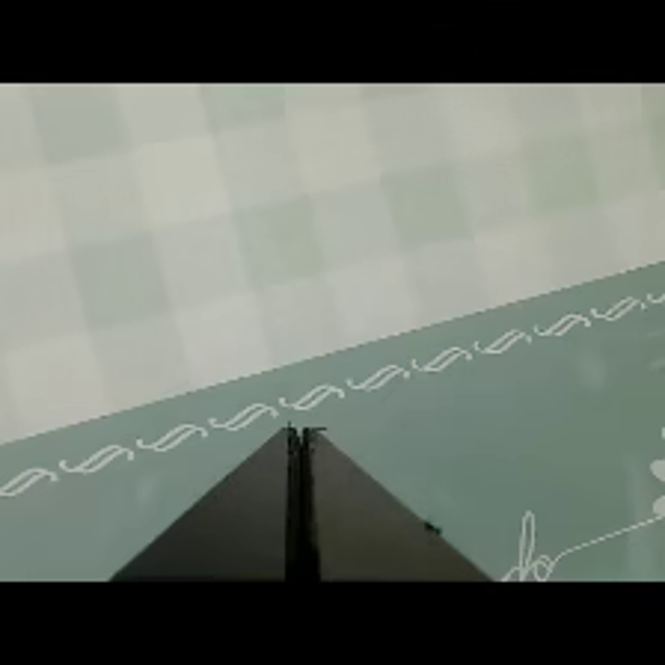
> What distance separates pixel (x=642, y=173) from the camera?
Options: 7.4 inches | 10.6 inches | 15.2 inches | 5.1 inches
15.2 inches
> how far away is pixel (x=518, y=464) from the camera in this shot
Options: 14.4 inches | 31.2 inches | 67.6 inches
14.4 inches
> Report the depth value at pixel (x=627, y=221).
Options: 7.1 inches | 15.1 inches
15.1 inches
> At what distance from the camera does pixel (x=595, y=535) appear?
Options: 5.1 inches | 7.2 inches | 14.7 inches | 10.3 inches
14.7 inches
> What distance is pixel (x=289, y=351) from the camera at?
Options: 13.5 inches | 23.6 inches
13.5 inches
> In three-dimensional space, how far apart are pixel (x=518, y=464) and pixel (x=479, y=485)?
0.9 inches
> please estimate depth for pixel (x=479, y=485)
Options: 24.4 inches | 14.2 inches
14.2 inches
